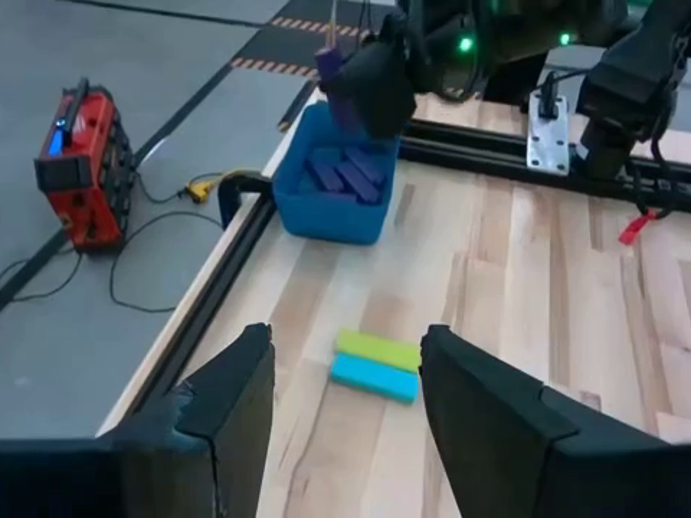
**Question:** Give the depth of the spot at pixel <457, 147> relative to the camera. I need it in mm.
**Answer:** 645 mm

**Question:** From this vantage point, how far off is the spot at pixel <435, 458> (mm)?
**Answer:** 380 mm

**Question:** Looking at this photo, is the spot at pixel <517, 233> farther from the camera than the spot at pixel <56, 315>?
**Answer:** Nope

